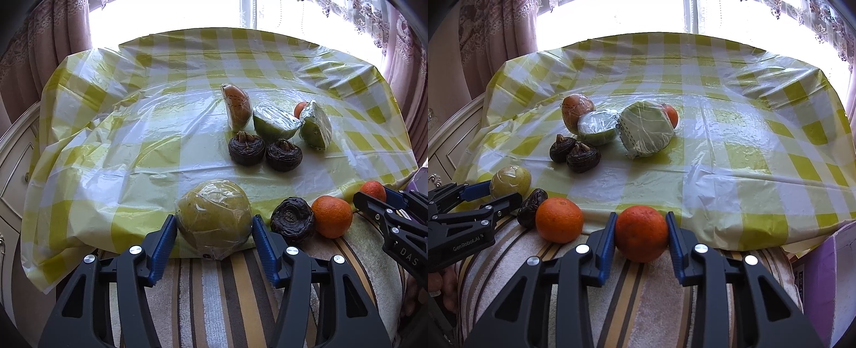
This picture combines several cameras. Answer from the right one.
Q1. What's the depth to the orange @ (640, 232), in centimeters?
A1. 9.5 cm

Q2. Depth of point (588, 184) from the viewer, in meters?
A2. 0.171 m

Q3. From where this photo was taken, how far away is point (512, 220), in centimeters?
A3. 13.7 cm

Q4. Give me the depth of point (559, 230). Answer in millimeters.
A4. 111 mm

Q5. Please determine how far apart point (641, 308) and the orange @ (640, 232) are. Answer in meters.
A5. 0.049 m

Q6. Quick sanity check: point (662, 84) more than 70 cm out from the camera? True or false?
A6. False

